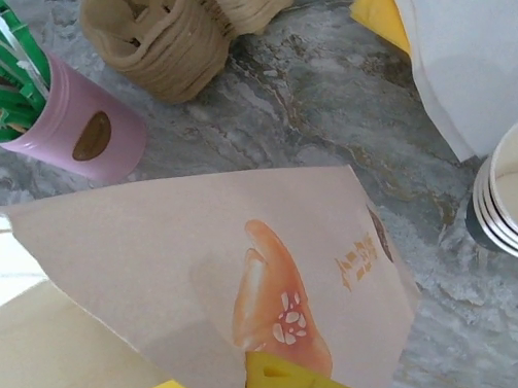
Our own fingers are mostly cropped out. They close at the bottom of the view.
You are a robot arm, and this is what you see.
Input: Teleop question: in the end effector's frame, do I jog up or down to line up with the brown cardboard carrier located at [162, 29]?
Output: Up
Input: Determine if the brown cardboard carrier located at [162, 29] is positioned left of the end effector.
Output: Yes
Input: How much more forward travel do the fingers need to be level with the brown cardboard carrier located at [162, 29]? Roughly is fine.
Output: 32 cm
